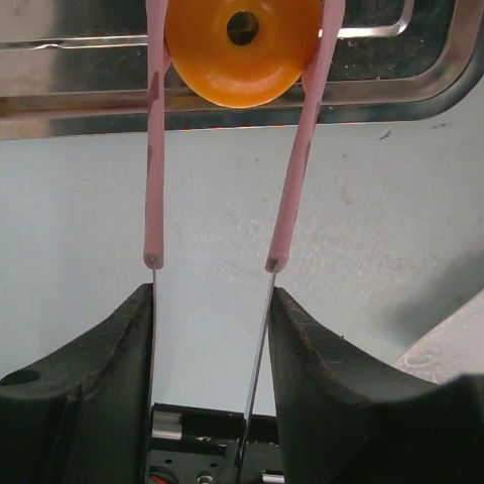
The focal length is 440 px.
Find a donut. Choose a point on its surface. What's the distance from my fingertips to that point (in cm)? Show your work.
Where the fingertips would meet: at (214, 294), depth ≈ 14.9 cm
Donut: at (241, 42), depth ≈ 16.8 cm
Forward = object depth - fingertip depth = 16.8 - 14.9 = 1.9 cm
Right of the fingertips ≈ 1.0 cm
Down from the fingertips ≈ -9.6 cm
Straight-line distance = sqrt(forward^2 + right^2 + down^2) = sqrt(1.9^2 + 1.0^2 + (-9.6)^2) = 9.8 cm
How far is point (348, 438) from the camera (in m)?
0.063
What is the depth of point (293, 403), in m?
0.108
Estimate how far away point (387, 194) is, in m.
0.265
